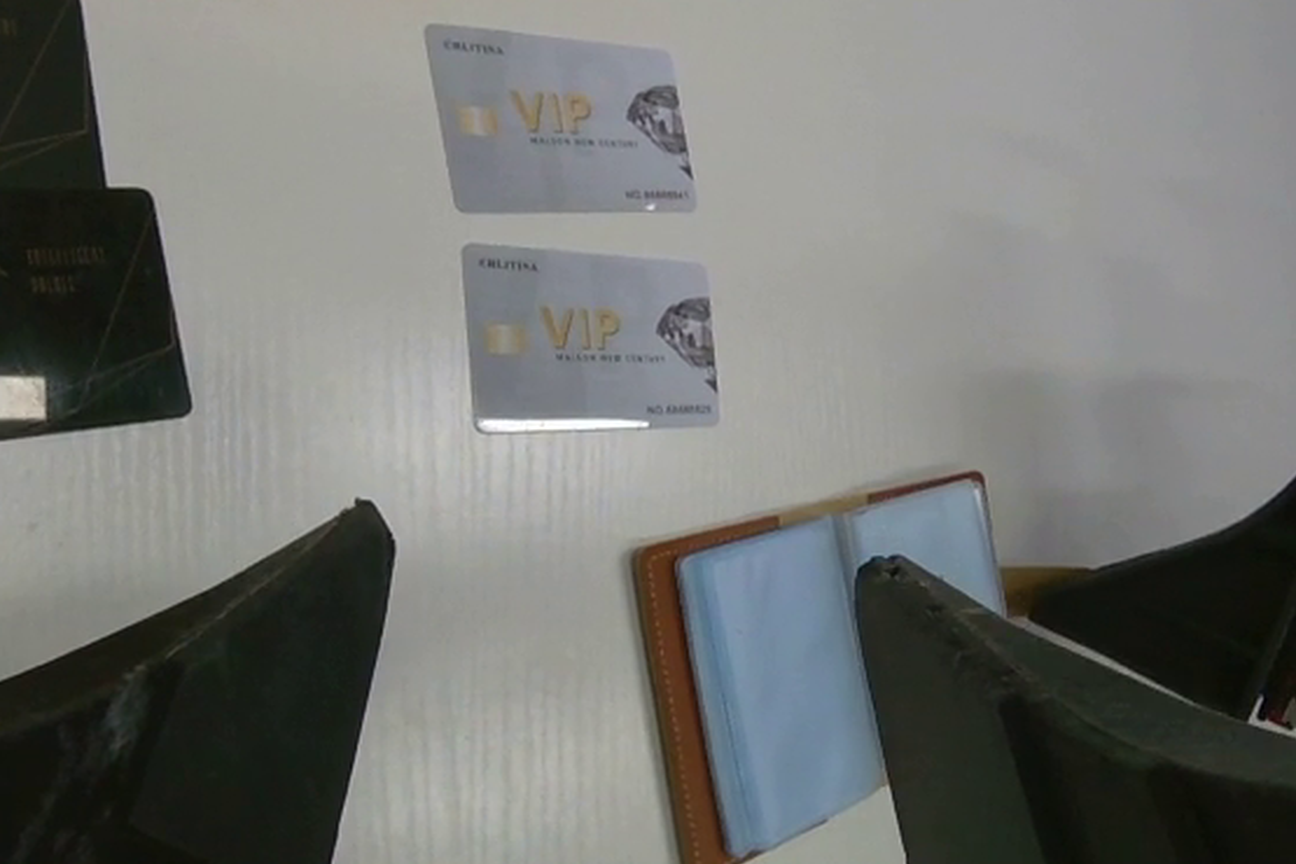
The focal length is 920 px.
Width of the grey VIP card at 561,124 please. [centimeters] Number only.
5.4
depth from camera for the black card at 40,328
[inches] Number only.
7.8
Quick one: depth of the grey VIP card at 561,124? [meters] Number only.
0.276
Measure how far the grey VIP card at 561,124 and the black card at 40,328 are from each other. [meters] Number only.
0.150
